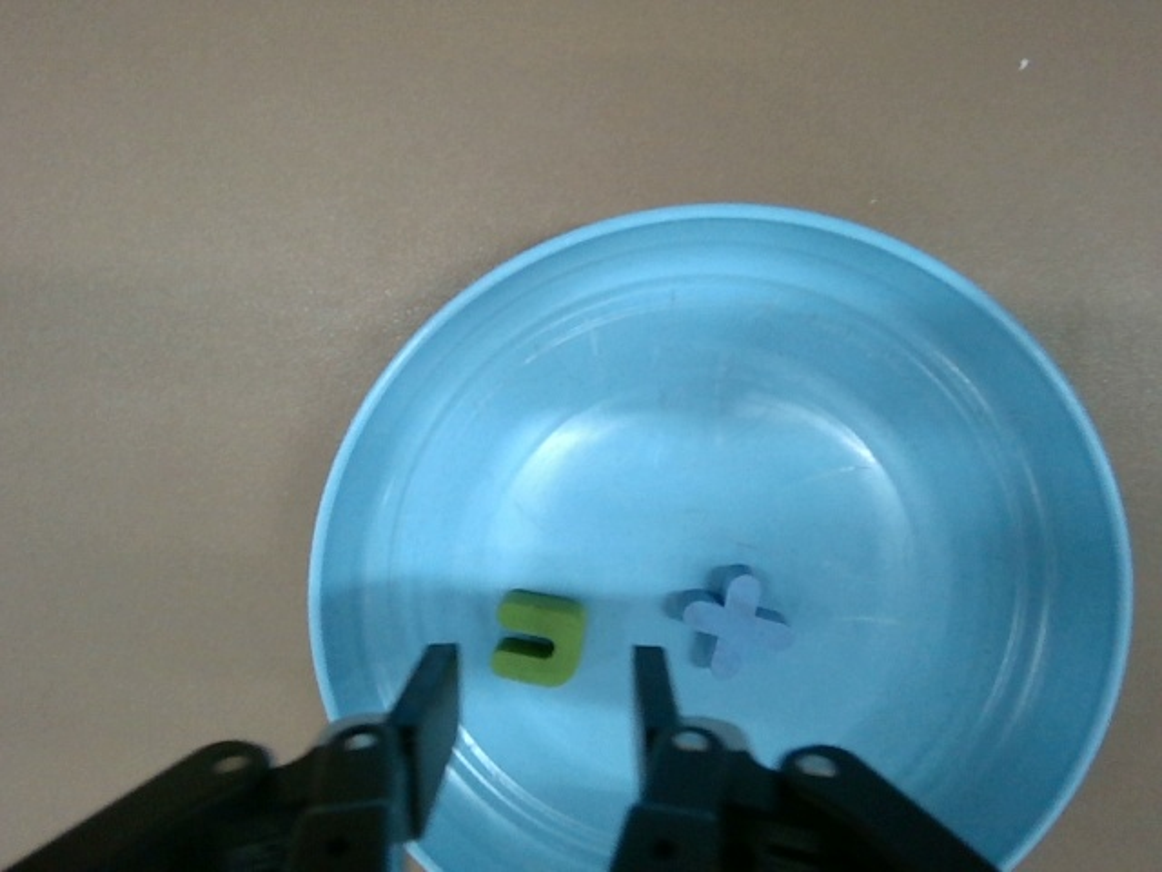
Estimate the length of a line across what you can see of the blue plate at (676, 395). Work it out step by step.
Real size: about 19.2 cm
Edge pixels: (315, 542), (1125, 532)
Size in pixels = sqrt((1125 - 315)^2 + (542 - 532)^2) = 810 px
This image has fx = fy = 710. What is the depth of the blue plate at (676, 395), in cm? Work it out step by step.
Depth = focal length * real size / size in pixels = 710 * 19.2 / 810 = 16.8 cm
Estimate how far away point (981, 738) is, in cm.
18.7
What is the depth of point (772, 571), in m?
0.191
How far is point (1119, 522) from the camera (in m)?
0.162
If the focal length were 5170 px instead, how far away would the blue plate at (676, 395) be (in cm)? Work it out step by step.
Depth = focal length * real size / size in pixels = 5170 * 19.2 / 810 = 122.5 cm
